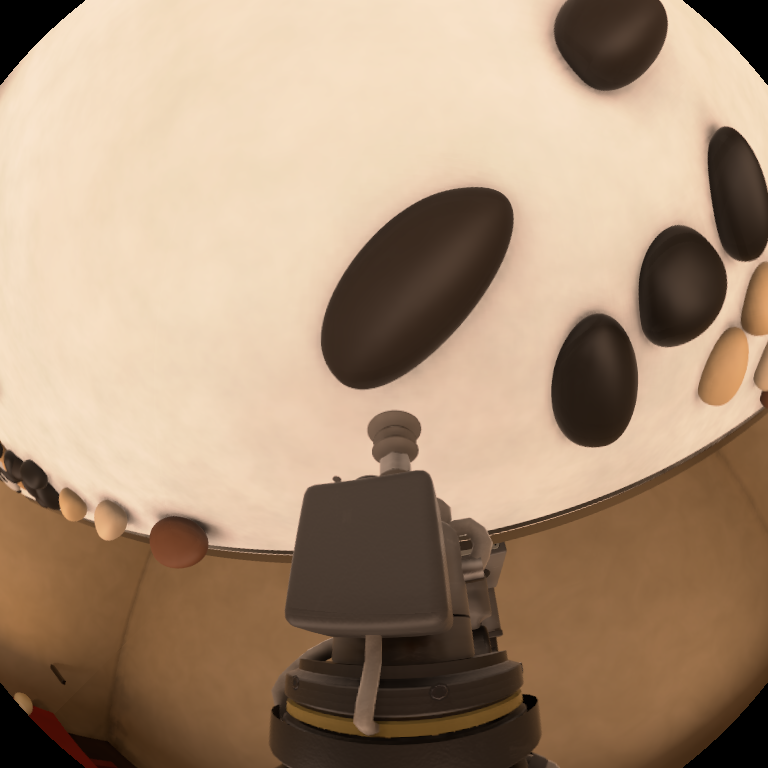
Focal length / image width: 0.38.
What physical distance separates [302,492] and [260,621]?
102.11 inches

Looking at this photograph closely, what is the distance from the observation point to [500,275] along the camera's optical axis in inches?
5.25

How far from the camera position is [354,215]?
0.385ft

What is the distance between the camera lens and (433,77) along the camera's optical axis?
7.6 centimetres

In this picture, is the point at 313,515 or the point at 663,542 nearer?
the point at 313,515

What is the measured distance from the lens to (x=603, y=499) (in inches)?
12.04

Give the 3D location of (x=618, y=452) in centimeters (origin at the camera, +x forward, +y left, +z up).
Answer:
(22.5, -23.7, -6.9)

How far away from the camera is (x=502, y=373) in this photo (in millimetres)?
169

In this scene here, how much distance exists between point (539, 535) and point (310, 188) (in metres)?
2.51

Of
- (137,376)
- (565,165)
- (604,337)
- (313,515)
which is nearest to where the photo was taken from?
(313,515)

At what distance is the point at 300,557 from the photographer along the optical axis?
0.05m

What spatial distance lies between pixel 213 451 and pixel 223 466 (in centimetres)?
2.0

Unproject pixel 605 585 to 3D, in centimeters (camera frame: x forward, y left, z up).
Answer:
(132.8, -160.5, -146.0)

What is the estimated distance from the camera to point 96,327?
0.14 m

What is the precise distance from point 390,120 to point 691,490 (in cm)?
331.7

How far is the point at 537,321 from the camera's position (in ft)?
0.48

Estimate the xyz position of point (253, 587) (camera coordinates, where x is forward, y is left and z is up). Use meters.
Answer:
(2.010, 1.174, -1.831)

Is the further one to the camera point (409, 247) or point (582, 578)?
point (582, 578)

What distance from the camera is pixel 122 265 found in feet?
0.39

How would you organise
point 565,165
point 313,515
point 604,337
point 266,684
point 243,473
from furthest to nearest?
1. point 266,684
2. point 243,473
3. point 604,337
4. point 565,165
5. point 313,515

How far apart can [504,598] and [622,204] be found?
230.0 cm

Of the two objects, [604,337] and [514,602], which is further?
[514,602]

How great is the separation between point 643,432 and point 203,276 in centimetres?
38.1
